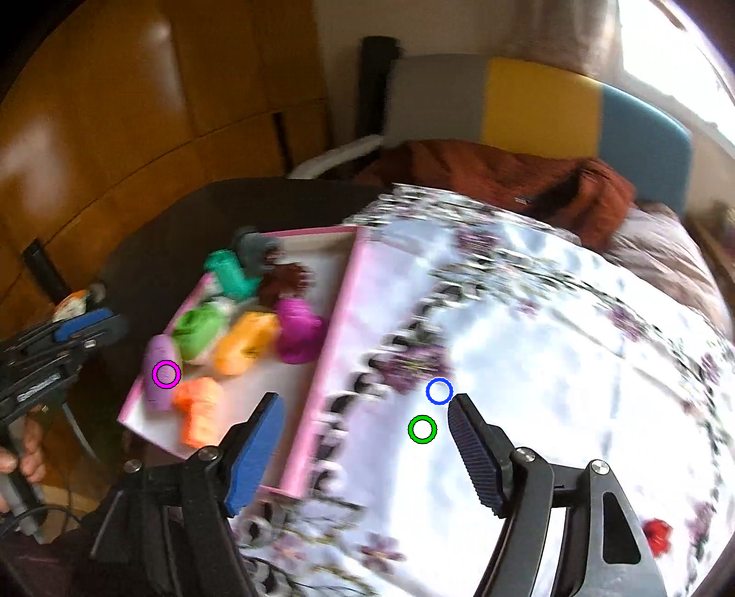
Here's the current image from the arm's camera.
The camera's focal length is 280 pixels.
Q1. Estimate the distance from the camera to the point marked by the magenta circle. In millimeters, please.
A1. 205

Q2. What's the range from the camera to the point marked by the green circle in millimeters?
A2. 192

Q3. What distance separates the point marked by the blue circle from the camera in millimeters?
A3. 212

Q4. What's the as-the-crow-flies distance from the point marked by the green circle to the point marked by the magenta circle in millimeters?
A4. 224

